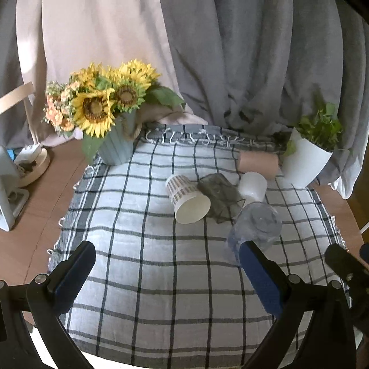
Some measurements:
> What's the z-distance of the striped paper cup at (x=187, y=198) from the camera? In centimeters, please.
30.5
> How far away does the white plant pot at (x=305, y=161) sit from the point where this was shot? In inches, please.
15.3
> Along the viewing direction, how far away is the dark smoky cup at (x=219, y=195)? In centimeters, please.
34.6
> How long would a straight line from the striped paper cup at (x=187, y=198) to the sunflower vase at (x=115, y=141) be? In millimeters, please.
230
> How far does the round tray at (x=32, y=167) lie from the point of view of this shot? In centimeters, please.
38.6
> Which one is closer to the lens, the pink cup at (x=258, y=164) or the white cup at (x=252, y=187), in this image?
white cup
